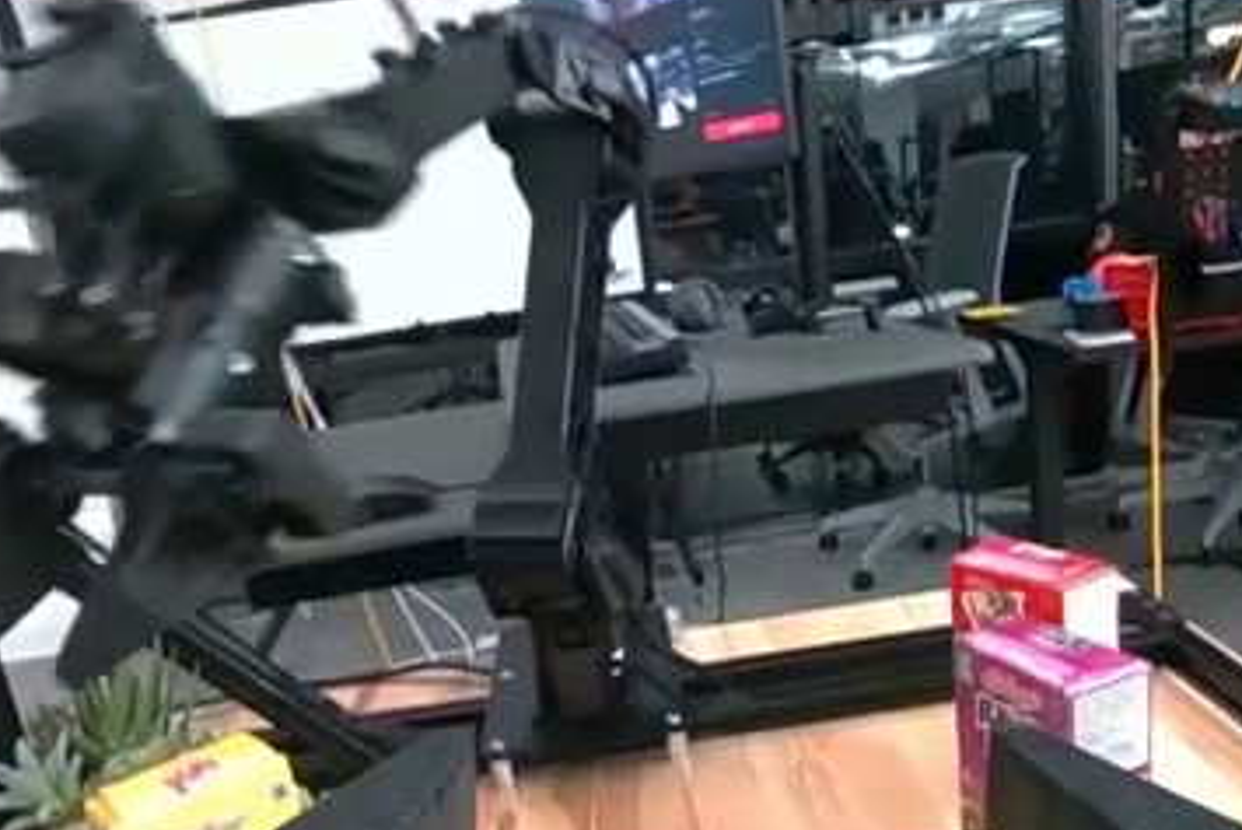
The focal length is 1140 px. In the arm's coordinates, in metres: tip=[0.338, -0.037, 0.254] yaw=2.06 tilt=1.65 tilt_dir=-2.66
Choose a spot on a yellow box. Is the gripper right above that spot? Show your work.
Yellow box: pixel (222, 793)
Spot straight below the gripper: below the image
Error right in the image ≈ -0.196 m
Error up in the image ≈ 0.314 m
Image right, in the arm's axes = (cos(yaw), sin(yaw)) = (cos(2.06), sin(2.06)) = (-0.470, 0.883)
Image up, in the arm's axes = (-sin(yaw), cos(yaw)) = (-0.883, -0.470)
Move = error right × image right + error up × image up = -0.196 × (-0.470, 0.883) + 0.314 × (-0.883, -0.470) = (-0.185, -0.321) m
Goal = tip + move = (0.338, -0.037) + (-0.185, -0.321) = (0.153, -0.358) m
Length of the move = √((-0.185)² + (-0.321)²) = 0.370 m
Lined up (within 0.02 m)? 0.370 ≥ 0.02, so no
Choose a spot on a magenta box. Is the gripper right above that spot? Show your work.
Magenta box: pixel (1047, 681)
Spot straight below the gripper: below the image
Error right in the image ≈ 0.137 m
Error up in the image ≈ 0.324 m
Image right, in the arm's axes = (cos(yaw), sin(yaw)) = (cos(2.06), sin(2.06)) = (-0.470, 0.883)
Image up, in the arm's axes = (-sin(yaw), cos(yaw)) = (-0.883, -0.470)
Move = error right × image right + error up × image up = 0.137 × (-0.470, 0.883) + 0.324 × (-0.883, -0.470) = (-0.350, -0.031) m
Goal = tip + move = (0.338, -0.037) + (-0.350, -0.031) = (-0.012, -0.068) m
Length of the move = √((-0.350)² + (-0.031)²) = 0.351 m
Lined up (within 0.02 m)? 0.351 ≥ 0.02, so no
